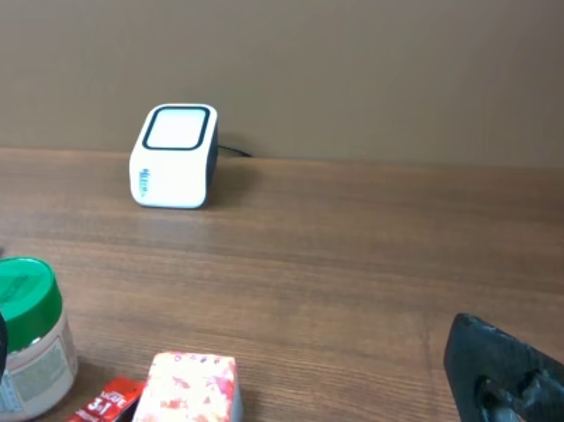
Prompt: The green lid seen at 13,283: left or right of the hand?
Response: From what I can see, left.

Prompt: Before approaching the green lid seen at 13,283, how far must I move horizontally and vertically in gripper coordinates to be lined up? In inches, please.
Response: Move the gripper 5.2 inches left and 4.4 inches down.

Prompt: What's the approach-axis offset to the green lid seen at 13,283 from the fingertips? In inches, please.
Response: Estimated 6.0 inches.

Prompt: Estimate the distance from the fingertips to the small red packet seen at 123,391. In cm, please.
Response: The gap is 23.2 centimetres.

